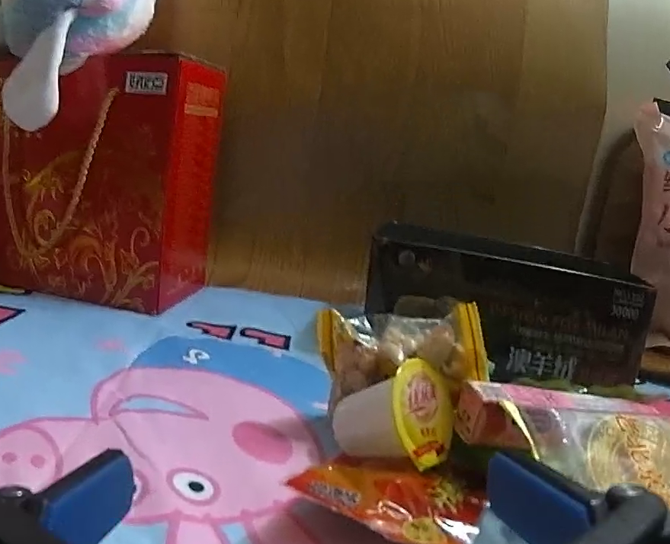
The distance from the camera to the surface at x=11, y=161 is 40.0 cm.
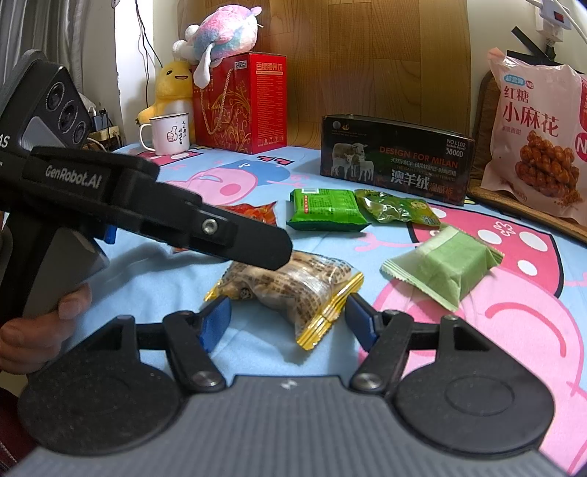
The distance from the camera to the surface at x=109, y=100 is 69.1 cm.
